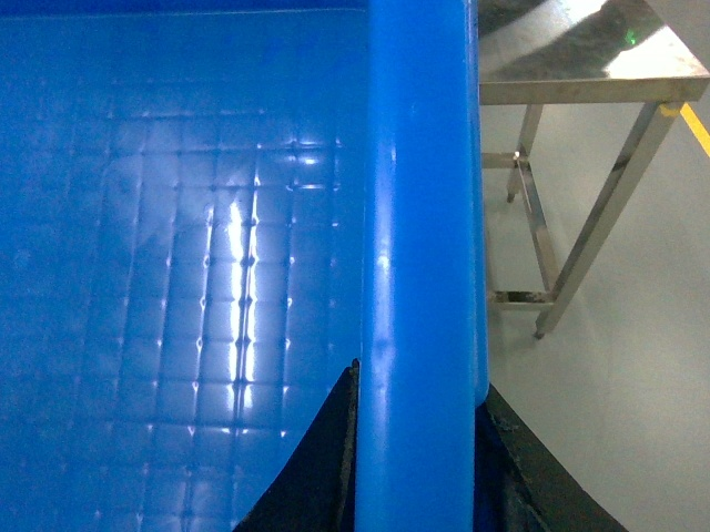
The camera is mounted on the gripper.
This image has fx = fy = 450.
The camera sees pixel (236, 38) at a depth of 9.9 in.
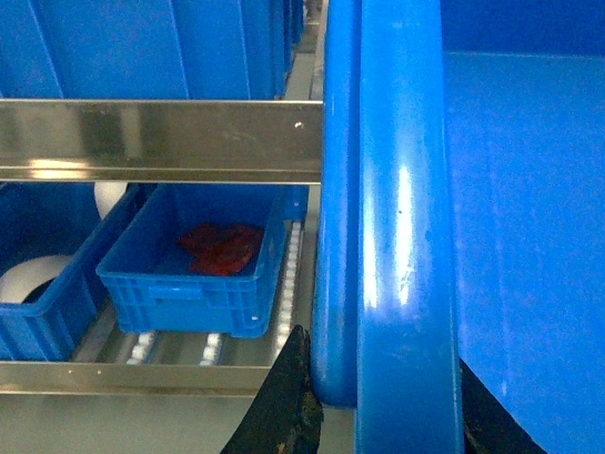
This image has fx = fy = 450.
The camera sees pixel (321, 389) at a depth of 3.1 in.
